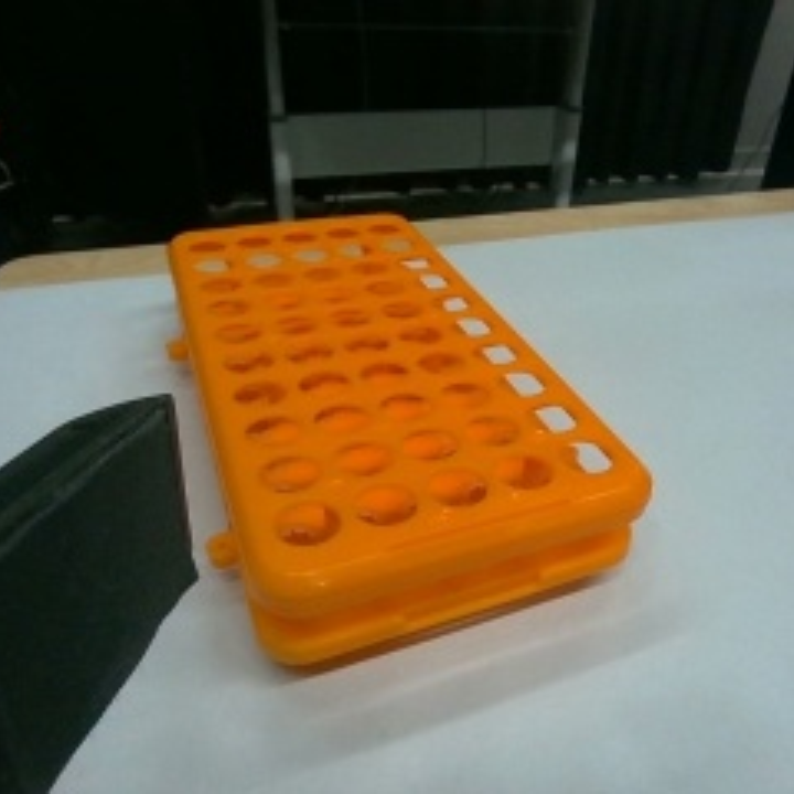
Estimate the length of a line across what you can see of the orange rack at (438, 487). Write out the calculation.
True size ≈ 12.4 cm
Opposite edges: (215, 454), (570, 391)
Size in the image = √((570 - 215)² + (454 - 391)²) = 361 px
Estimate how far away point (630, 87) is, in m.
2.397
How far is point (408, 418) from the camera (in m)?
0.249
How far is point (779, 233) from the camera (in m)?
0.549
